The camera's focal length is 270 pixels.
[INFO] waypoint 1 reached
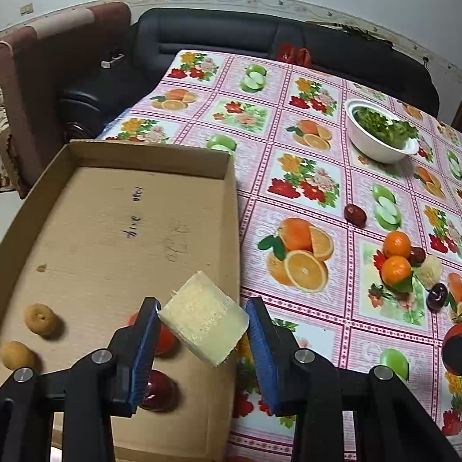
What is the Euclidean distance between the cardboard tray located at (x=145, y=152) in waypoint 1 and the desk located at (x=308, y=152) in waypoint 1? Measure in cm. 23.8 cm
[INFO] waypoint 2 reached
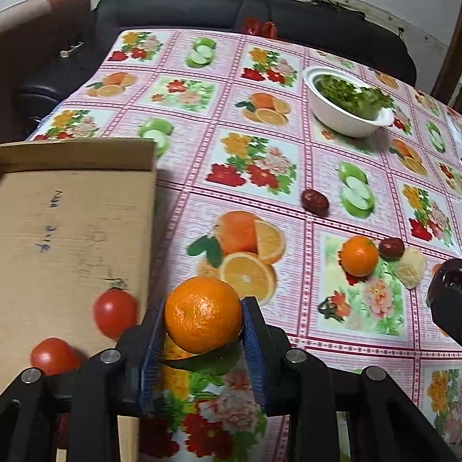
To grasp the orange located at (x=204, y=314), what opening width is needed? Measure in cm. 3.2 cm
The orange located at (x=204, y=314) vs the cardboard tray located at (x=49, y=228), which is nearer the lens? the orange
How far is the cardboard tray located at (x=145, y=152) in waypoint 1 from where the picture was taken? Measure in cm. 30.7 cm
